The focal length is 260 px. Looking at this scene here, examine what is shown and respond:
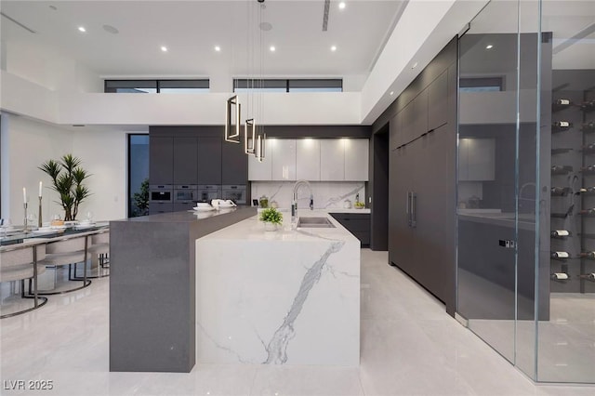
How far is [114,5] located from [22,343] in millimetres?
4533

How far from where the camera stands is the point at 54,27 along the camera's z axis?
461cm

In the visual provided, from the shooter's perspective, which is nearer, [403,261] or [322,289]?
[322,289]

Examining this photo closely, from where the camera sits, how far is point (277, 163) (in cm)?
588

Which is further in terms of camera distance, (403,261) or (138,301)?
(403,261)

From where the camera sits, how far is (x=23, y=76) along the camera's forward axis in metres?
5.29

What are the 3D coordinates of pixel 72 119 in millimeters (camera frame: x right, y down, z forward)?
(-4859, -1693, 5578)

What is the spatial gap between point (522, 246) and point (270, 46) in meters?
4.94

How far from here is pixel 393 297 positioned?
315 centimetres

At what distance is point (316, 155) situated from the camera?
589cm

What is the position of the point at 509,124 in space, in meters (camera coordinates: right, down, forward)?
(1.83, -0.64, 2.23)

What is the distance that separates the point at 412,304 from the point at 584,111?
265cm

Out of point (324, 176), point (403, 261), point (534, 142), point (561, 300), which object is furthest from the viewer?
point (324, 176)

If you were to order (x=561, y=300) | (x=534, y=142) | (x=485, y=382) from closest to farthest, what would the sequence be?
(x=485, y=382), (x=534, y=142), (x=561, y=300)

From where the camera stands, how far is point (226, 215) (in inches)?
103

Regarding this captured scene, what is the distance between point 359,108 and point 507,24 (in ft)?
11.0

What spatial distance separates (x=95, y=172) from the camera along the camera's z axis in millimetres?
6520

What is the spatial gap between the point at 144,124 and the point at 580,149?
6874 mm

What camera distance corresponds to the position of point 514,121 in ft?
7.14

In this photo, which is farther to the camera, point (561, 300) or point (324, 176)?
point (324, 176)

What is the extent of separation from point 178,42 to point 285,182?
11.5ft

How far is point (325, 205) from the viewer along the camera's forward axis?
627 centimetres

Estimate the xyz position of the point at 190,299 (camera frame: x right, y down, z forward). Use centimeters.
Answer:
(-75, 71, 181)
